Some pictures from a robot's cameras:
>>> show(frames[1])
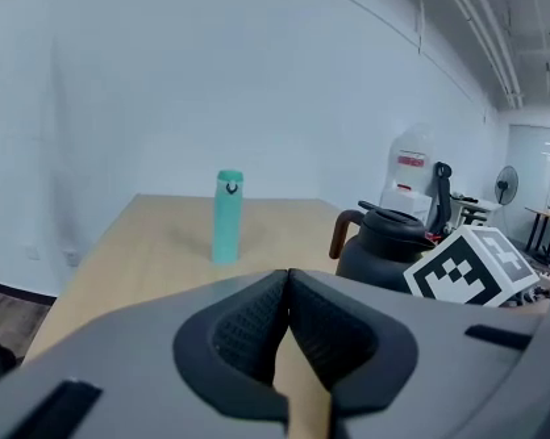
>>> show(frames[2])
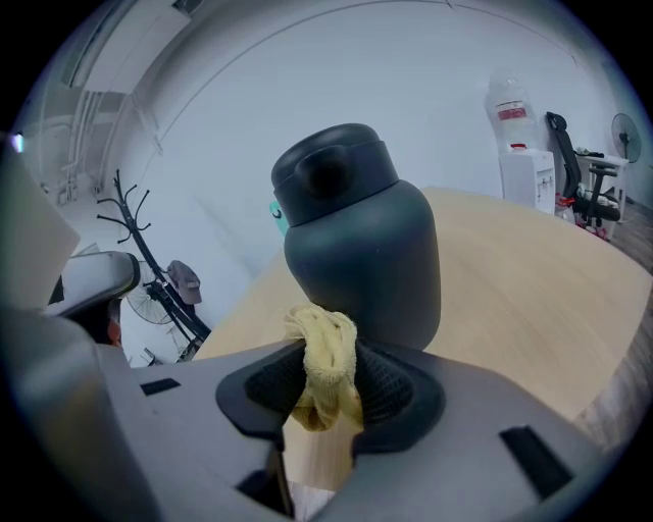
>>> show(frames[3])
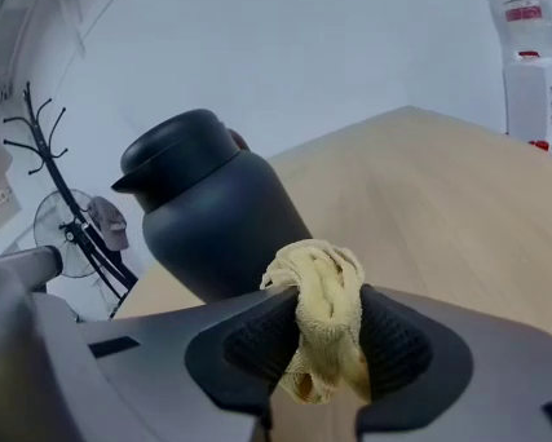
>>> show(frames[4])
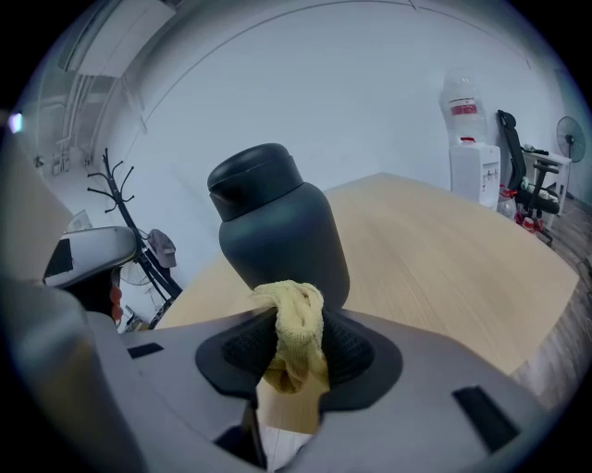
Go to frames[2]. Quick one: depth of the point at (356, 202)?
Roughly 8.5 cm.
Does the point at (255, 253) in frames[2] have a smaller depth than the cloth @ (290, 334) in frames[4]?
No.
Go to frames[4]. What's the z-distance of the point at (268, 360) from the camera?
Roughly 8.7 cm.
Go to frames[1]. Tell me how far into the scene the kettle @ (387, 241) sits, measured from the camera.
Roughly 25.1 cm.
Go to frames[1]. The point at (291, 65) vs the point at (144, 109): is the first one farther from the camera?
Yes.
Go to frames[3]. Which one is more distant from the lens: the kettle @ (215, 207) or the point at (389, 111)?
The point at (389, 111).
